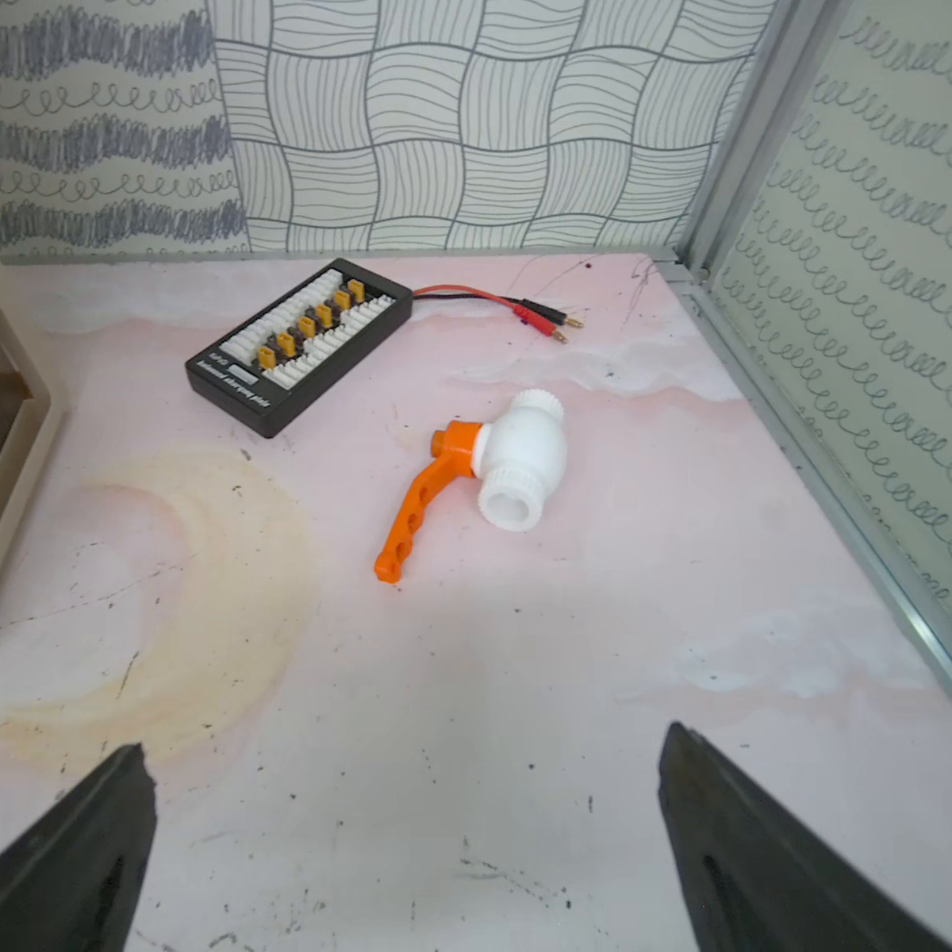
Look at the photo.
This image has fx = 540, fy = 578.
Query: Forward distance along the gripper's pointing direction, fingertips to the black connector board near (269,368) (inches)? No need to be exact.
Result: Roughly 10 in
Query: How far from the camera would you say the orange handle near (454,441) is (inches)? No need to be exact.
Result: Roughly 11 in
Query: Identify whether the black connector board near (269,368) is left or right of the gripper in the image.
Result: Left
Query: Does the orange handle near (454,441) lie on the left-hand or right-hand side of the gripper?
Result: Right
